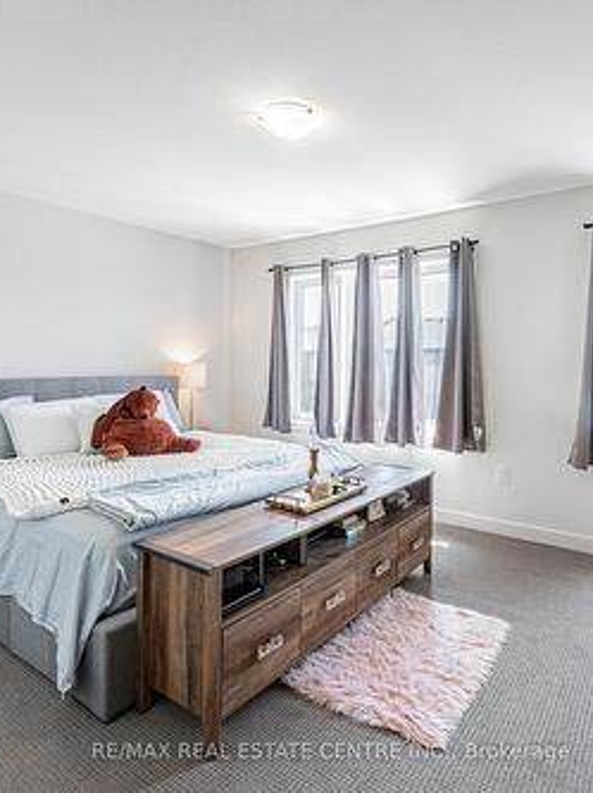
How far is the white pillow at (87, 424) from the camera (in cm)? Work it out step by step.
Edges: (95, 397), (78, 451)
Real size ~ 36.5 cm
Size in pixels = sqrt((95 - 78)**2 + (451 - 397)**2) = 57 px
Focal length ~ 520 px
Distance from the camera = focal length * real size / size in pixels = 520 * 36.5 / 57 = 333.0 cm
